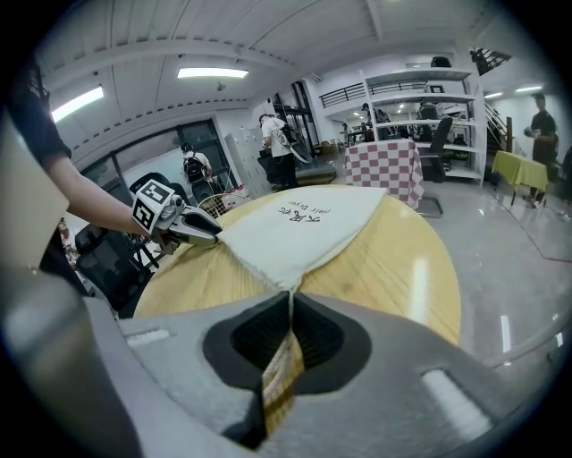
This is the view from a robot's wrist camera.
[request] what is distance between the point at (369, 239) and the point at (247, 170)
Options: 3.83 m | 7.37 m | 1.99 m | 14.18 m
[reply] 3.83 m
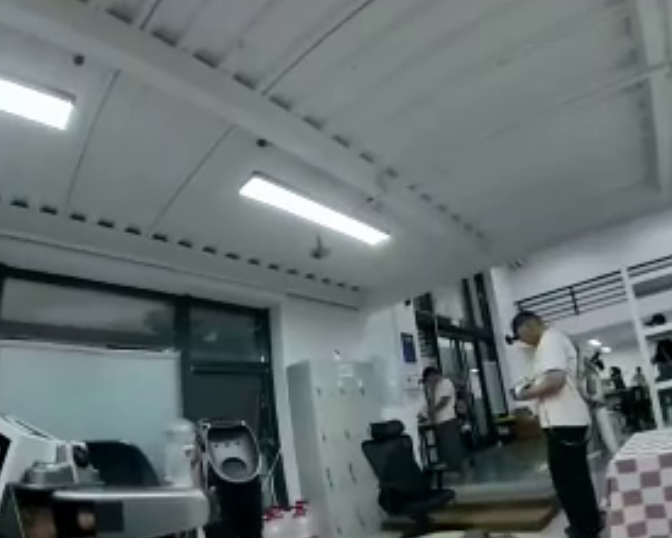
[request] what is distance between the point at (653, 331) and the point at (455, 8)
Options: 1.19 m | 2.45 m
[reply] 2.45 m
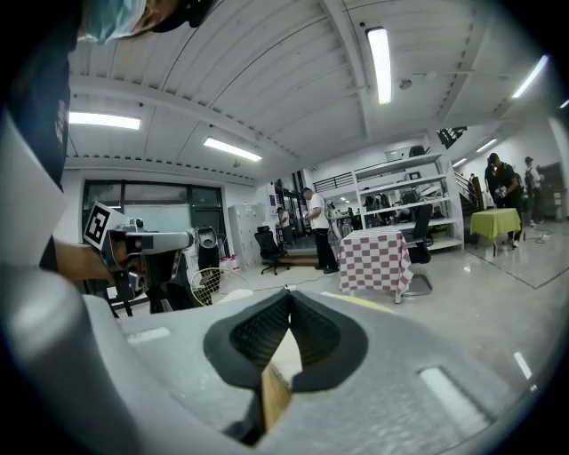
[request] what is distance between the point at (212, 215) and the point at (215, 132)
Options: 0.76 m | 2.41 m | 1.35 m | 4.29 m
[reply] 2.41 m
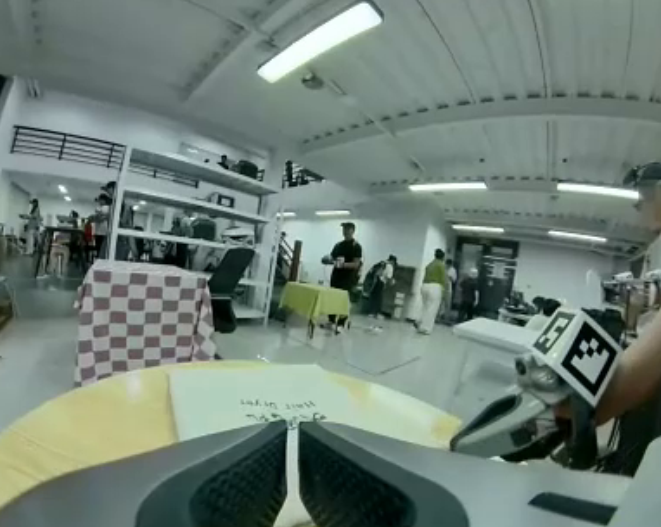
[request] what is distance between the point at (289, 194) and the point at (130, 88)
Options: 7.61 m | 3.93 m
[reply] 3.93 m
